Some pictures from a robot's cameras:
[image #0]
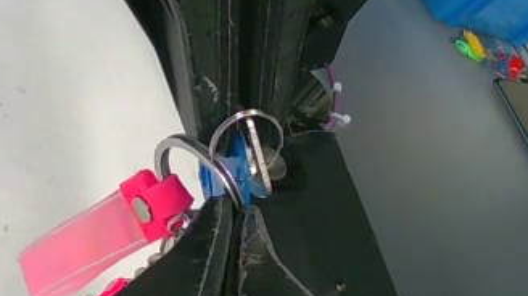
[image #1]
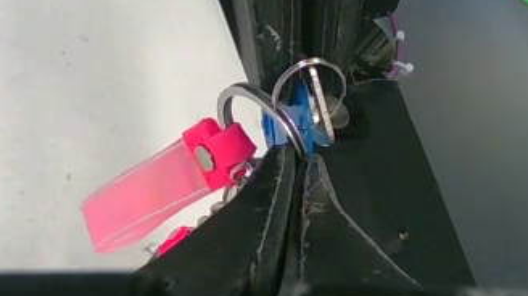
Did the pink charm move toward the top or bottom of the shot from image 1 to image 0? bottom
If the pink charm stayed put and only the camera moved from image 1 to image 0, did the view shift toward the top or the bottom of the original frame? the top
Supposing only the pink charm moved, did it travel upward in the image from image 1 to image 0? no
